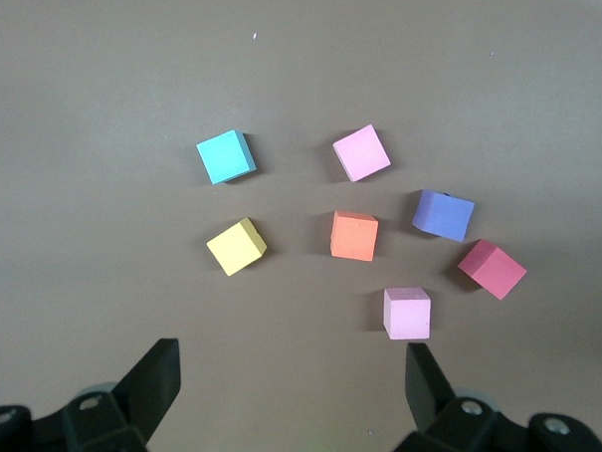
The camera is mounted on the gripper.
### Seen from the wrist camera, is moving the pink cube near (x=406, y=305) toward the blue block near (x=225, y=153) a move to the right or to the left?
left

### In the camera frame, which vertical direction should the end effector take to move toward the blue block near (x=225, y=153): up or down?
up

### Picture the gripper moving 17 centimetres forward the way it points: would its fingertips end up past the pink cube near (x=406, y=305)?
no

